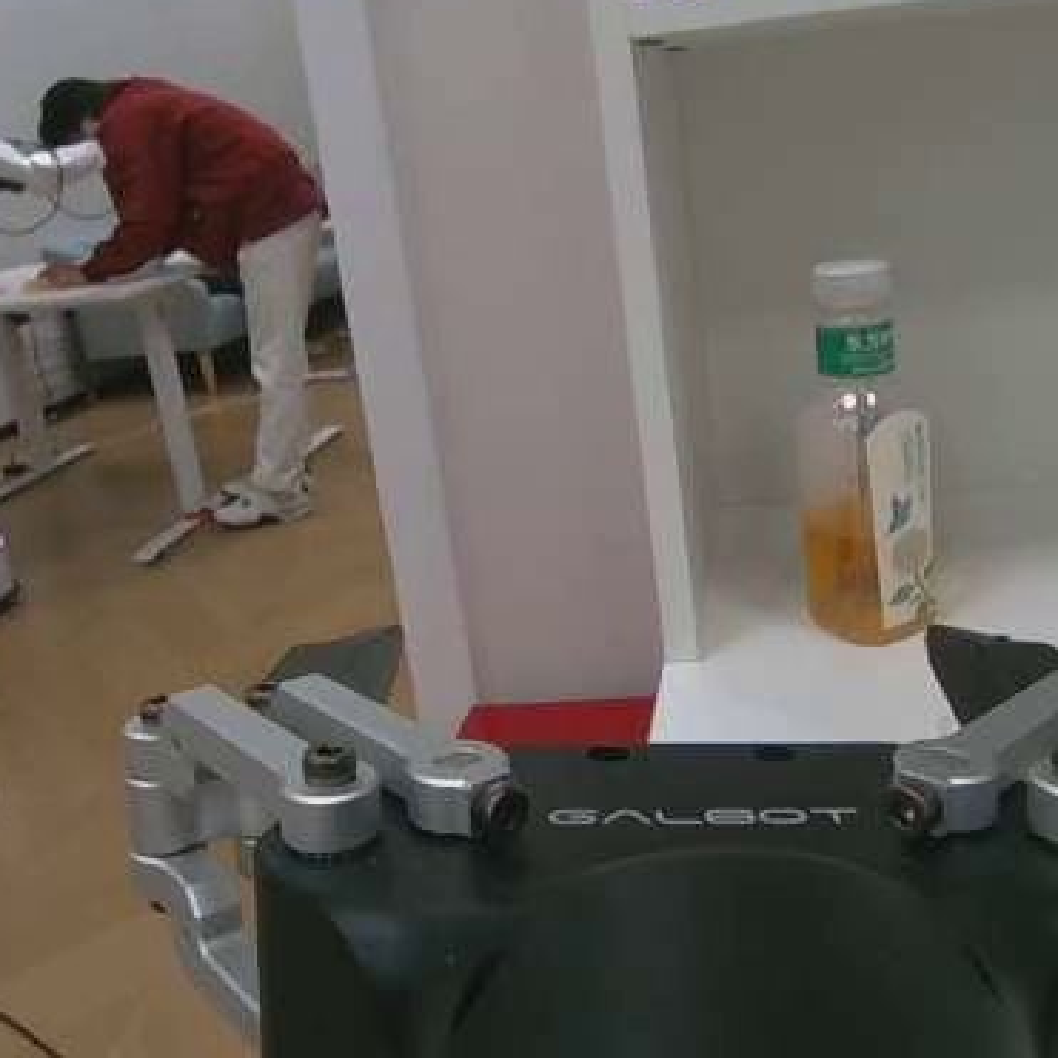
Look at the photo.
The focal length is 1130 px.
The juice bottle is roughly 2.6 inches across.
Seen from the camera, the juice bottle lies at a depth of 22.6 inches.
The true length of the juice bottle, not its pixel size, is 8.0 inches.
